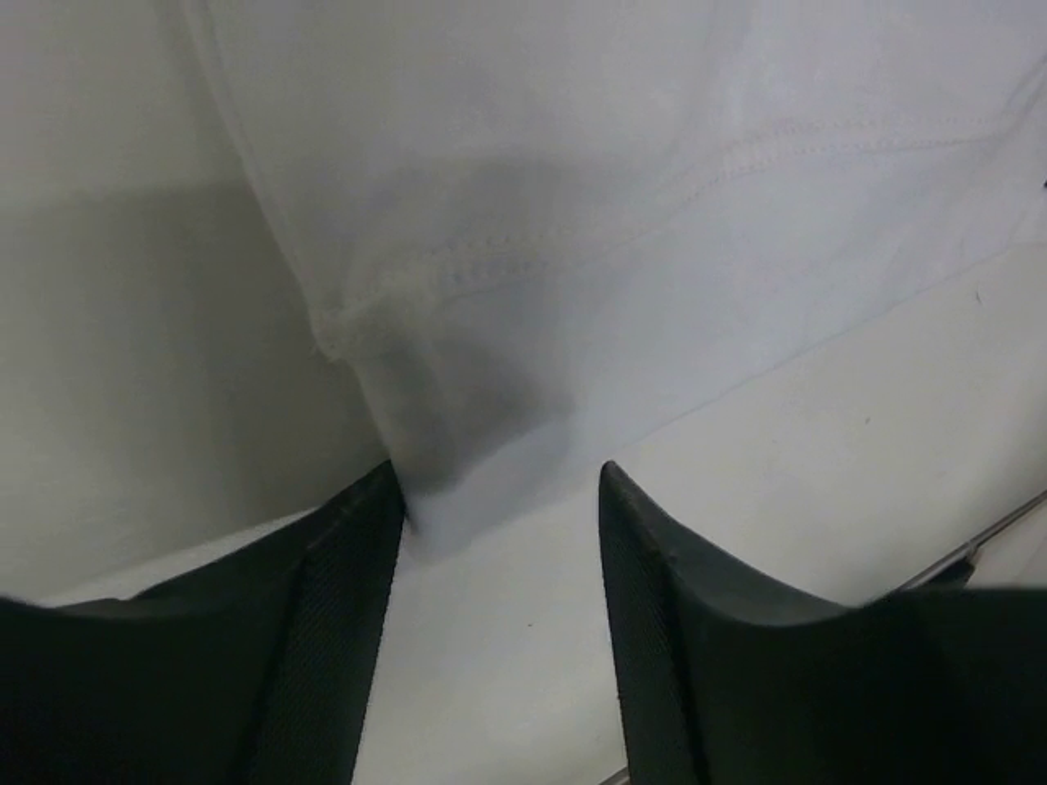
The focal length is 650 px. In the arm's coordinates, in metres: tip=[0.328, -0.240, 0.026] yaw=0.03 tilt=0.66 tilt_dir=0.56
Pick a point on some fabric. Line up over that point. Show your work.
Fabric: pixel (561, 219)
Spot straight below the gripper: (470, 443)
Offset right in the picture ≈ 0.024 m
Offset up in the picture ≈ 0.052 m
Picture right, in the arm's axes = (cos(yaw), sin(yaw)) = (cos(0.03), sin(0.03)) = (1.000, 0.030)
Picture up, in the arm's axes = (-sin(yaw), cos(yaw)) = (-0.030, 1.000)
Move = offset right × picture right + offset up × picture up = 0.024 × (1.000, 0.030) + 0.052 × (-0.030, 1.000) = (0.022, 0.053) m
Goal = tip + move = (0.328, -0.240) + (0.022, 0.053) = (0.350, -0.187) m
Distance to move = √(0.022² + 0.053²) = 0.057 m
Lined up to begin with (within 0.02 m)? 0.057 ≥ 0.02, so no
